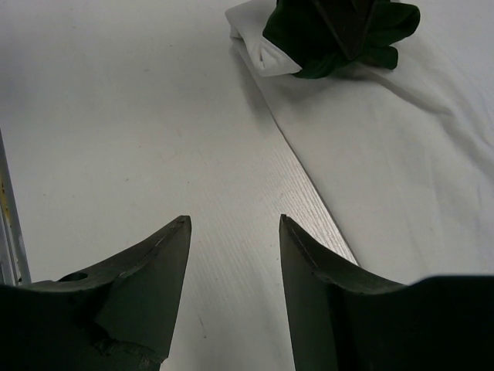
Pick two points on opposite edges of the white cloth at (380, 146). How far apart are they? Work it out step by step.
Actual span ≈ 19.6 cm
Edges: (315, 185), (477, 89)
Span in the image = sqrt((477 - 315)^2 + (185 - 89)^2) = 188 px
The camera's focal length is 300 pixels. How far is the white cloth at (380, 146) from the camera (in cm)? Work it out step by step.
Depth = focal length * actual span / span in the image = 300 * 19.6 / 188 = 31.3 cm
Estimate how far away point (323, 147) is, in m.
0.313
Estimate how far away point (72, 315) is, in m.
0.050
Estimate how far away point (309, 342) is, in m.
0.081
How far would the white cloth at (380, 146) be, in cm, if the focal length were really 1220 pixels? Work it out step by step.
Depth = focal length * actual span / span in the image = 1220 * 19.6 / 188 = 127.2 cm
